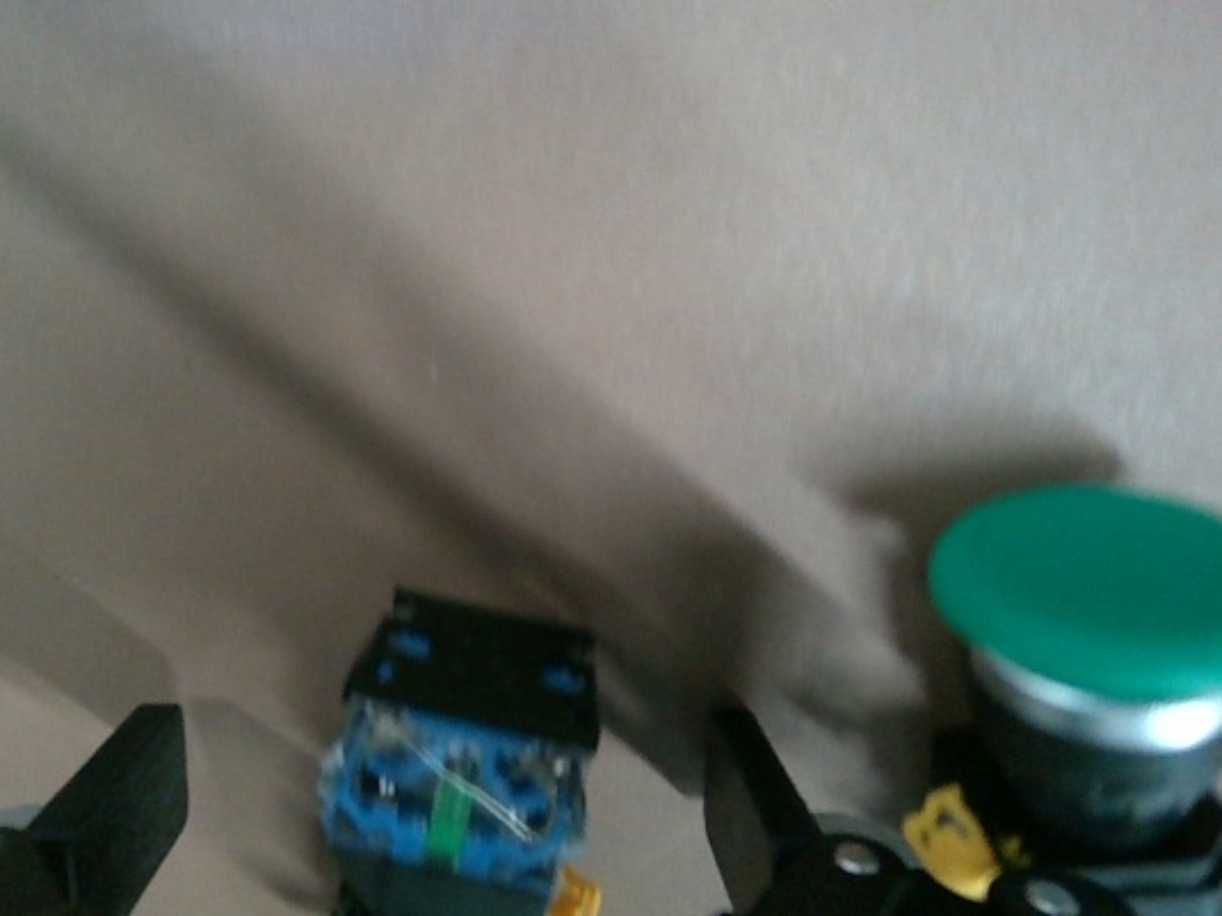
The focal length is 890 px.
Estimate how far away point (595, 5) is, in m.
0.10
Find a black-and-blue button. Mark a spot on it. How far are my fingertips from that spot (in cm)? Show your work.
Where the fingertips would meet: pixel (447, 762), depth ≈ 16.4 cm
Black-and-blue button: pixel (462, 773), depth ≈ 11.2 cm
Forward = object depth − fingertip depth = 11.2 − 16.4 = -5.2 cm
Right of the fingertips ≈ 0.5 cm
Down from the fingertips ≈ -1.9 cm
Distance = √(forward² + right² + down²) = √((-5.2)² + 0.5² + (-1.9)²) = 5.6 cm
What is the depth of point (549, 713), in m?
0.11
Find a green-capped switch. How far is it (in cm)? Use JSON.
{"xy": [1090, 601], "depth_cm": 10.2}
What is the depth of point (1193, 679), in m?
0.09
